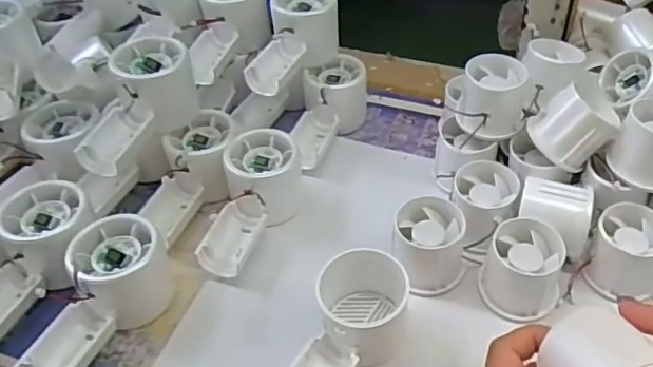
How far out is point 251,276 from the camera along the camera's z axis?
0.461 m

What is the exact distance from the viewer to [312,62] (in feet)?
1.818

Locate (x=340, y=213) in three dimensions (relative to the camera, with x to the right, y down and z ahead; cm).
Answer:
(1.2, 2.4, 49.0)

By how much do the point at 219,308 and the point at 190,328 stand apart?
2.3 centimetres

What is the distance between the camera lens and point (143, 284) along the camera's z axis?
17.01 inches

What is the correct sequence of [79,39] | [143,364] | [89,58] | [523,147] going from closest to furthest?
[143,364] → [523,147] → [89,58] → [79,39]

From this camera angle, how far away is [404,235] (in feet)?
1.426

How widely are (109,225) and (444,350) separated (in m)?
0.247

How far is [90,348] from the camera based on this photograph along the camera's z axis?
417 mm

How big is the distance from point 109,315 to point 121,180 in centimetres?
12.9

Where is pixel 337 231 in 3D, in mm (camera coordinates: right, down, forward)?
(10, 37, 478)

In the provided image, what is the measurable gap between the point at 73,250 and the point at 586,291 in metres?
0.358

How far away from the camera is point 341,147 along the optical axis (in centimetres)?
55.9

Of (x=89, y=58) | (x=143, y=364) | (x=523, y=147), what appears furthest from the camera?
(x=89, y=58)

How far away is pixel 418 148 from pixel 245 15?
0.202 metres

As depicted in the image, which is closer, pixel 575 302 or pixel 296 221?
pixel 575 302

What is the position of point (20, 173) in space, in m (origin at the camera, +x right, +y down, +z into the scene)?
(-0.248, -0.010, 0.532)

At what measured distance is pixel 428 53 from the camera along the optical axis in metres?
0.718

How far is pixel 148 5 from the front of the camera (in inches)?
21.78

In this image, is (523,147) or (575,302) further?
(523,147)

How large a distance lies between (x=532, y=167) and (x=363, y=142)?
0.166 m

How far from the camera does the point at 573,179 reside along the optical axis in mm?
467
